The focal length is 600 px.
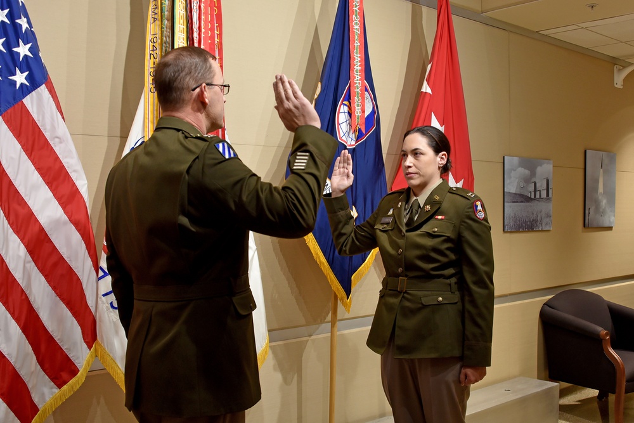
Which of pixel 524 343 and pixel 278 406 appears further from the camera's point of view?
pixel 524 343

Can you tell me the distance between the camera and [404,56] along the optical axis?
3.84 m

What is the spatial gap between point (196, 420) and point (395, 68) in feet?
9.22

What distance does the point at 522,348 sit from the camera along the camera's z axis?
4.66 m

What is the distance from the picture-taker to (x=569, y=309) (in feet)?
15.3

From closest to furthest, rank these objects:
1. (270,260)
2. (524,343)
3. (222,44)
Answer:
(222,44)
(270,260)
(524,343)

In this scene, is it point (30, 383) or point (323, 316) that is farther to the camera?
point (323, 316)

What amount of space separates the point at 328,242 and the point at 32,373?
1523 mm

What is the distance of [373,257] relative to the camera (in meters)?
3.34

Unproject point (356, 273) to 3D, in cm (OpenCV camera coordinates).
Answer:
(22, 33, 326)

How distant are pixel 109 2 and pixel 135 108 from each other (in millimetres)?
465

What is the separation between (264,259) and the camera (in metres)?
3.16

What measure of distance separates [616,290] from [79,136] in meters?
5.02

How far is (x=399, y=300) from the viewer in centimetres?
246

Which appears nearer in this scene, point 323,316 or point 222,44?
point 222,44

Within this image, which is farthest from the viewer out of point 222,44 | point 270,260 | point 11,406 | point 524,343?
point 524,343

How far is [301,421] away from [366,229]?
127 cm

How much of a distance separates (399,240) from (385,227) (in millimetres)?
124

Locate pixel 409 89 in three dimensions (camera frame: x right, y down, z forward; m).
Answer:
(0.60, -0.79, 3.88)

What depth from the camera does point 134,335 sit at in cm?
156

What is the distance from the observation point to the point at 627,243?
5.82 meters

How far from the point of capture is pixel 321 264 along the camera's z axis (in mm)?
3113

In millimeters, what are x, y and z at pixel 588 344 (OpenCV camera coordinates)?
(1916, 937, 4238)
